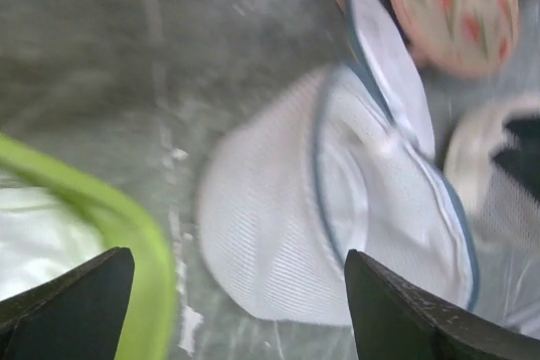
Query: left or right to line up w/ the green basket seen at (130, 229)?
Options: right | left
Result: left
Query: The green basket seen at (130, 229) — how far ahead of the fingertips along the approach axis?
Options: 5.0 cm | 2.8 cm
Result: 5.0 cm
